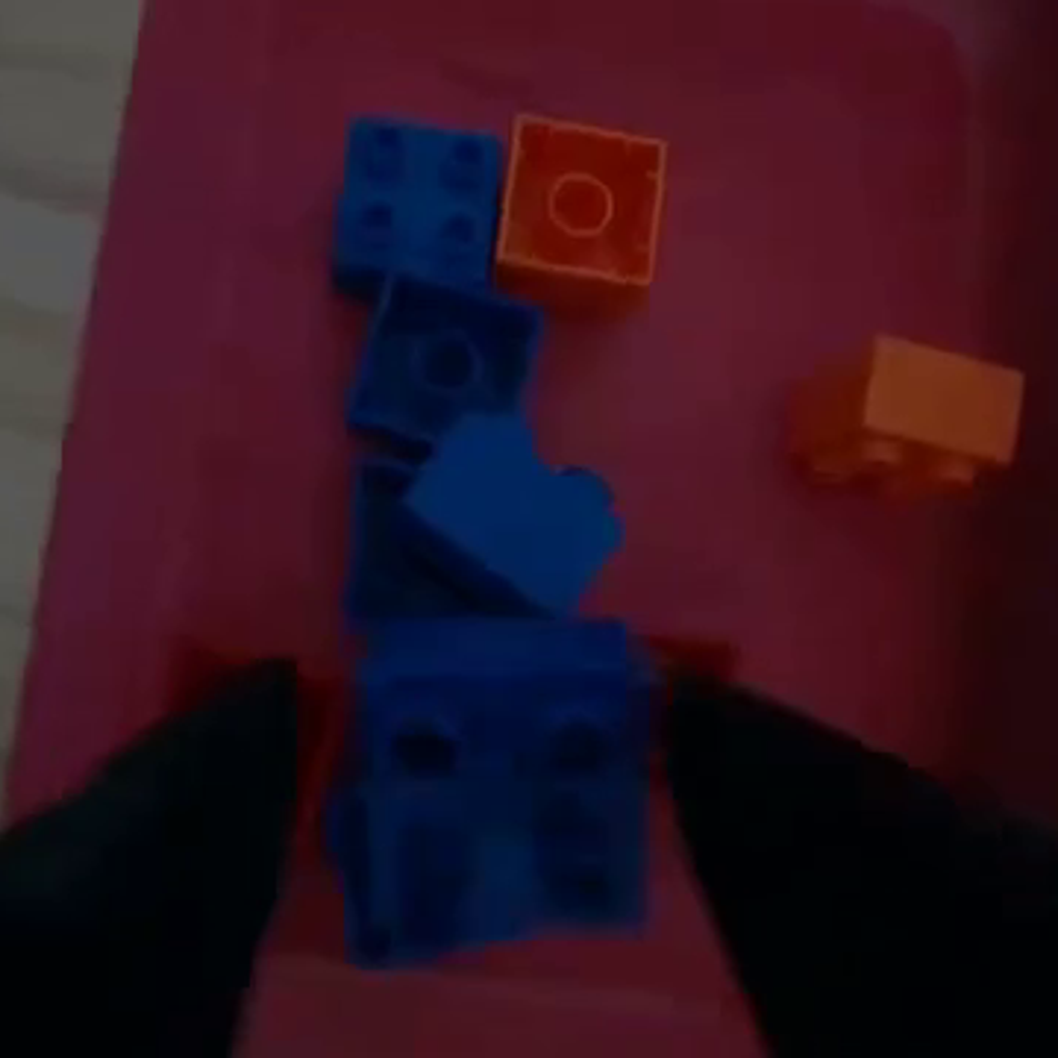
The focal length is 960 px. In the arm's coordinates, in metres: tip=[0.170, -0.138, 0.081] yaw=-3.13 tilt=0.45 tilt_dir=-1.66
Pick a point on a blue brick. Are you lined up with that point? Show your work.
Blue brick: at (498, 780)
Going straight down, the gripper lands at: (483, 690)
Offset right in the picture ≈ 0.002 m
Offset up in the picture ≈ -0.010 m
Picture right, in the arm's axes = (cos(yaw), sin(yaw)) = (cos(-3.13), sin(-3.13)) = (-1.000, -0.012)
Picture up, in the arm's axes = (-sin(yaw), cos(yaw)) = (0.012, -1.000)
Move = offset right × picture right + offset up × picture up = 0.002 × (-1.000, -0.012) + (-0.010) × (0.012, -1.000) = (-0.002, 0.010) m
Goal = tip + move = (0.170, -0.138) + (-0.002, 0.010) = (0.168, -0.128) m
Distance to move = √((-0.002)² + 0.010²) = 0.010 m
Lined up (within 0.02 m)? 0.010 < 0.02, so yes
